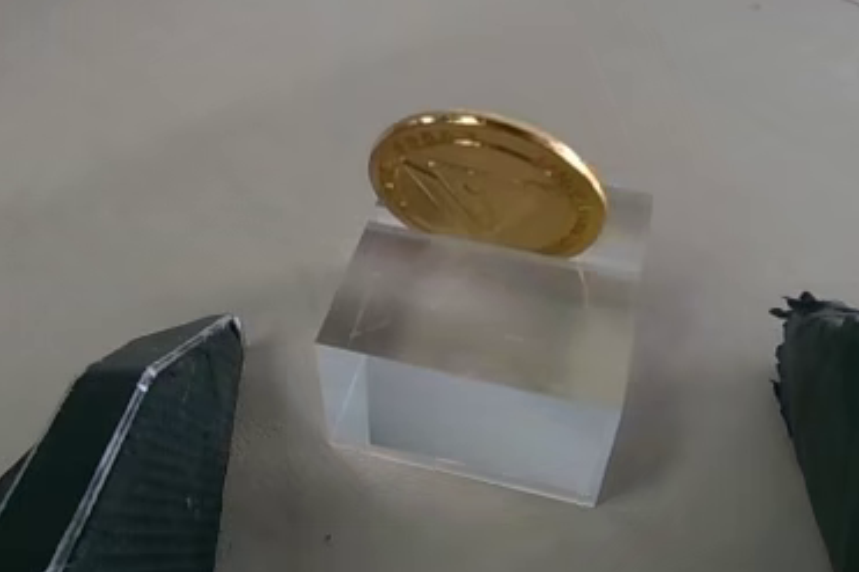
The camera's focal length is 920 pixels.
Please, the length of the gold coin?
0.03 metres
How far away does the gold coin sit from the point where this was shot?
0.10 metres
